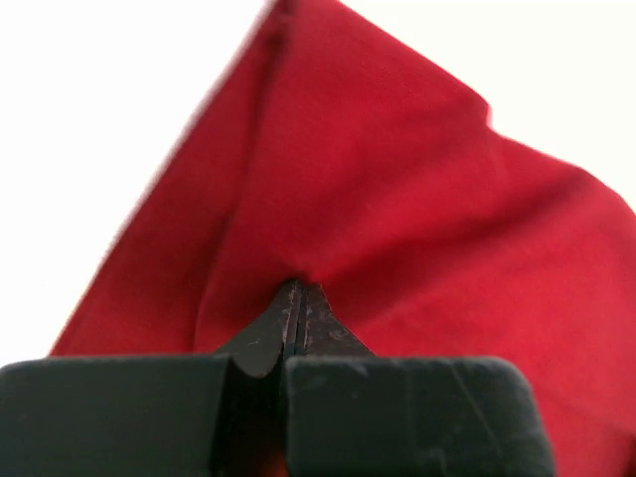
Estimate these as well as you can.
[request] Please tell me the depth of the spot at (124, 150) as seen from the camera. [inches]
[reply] approximately 4.7 in
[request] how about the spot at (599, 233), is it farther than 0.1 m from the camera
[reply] yep
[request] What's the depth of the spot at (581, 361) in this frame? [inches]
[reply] approximately 9.0 in
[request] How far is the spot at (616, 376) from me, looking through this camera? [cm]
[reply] approximately 24.5 cm
